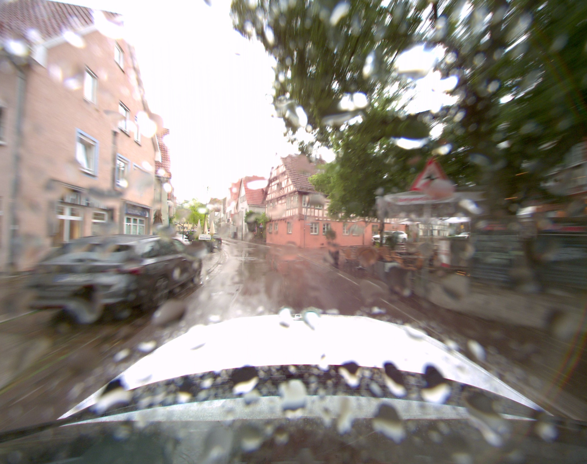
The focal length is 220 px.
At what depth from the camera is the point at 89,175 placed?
894 centimetres

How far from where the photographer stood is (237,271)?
866cm

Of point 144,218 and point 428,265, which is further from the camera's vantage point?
point 144,218

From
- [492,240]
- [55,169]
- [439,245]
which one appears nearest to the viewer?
[492,240]

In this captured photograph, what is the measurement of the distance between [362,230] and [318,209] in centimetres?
648

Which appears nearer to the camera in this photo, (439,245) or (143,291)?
(143,291)

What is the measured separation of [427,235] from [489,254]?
762cm

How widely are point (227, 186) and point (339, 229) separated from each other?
39.5 metres

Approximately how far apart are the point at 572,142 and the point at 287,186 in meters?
20.8

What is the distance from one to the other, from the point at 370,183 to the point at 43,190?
11.8 m

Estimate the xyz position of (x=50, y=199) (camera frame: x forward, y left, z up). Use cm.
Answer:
(724, 813, 100)

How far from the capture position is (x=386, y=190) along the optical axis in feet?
43.2

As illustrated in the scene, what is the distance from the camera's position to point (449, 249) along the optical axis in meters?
5.96

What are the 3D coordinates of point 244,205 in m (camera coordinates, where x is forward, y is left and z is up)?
(38.11, 9.15, 4.36)

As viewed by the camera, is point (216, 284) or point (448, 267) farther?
point (216, 284)

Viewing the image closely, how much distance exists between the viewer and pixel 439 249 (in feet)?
19.5

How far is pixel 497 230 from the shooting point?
4.16m

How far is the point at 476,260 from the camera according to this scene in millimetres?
4257

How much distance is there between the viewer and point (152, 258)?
165 inches

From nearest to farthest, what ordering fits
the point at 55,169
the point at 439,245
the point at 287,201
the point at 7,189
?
the point at 439,245
the point at 7,189
the point at 55,169
the point at 287,201

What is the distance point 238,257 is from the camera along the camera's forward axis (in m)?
13.5

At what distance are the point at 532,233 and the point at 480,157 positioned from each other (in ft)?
6.14

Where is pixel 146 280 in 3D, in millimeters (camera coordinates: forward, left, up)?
(3929, 2709, -871)
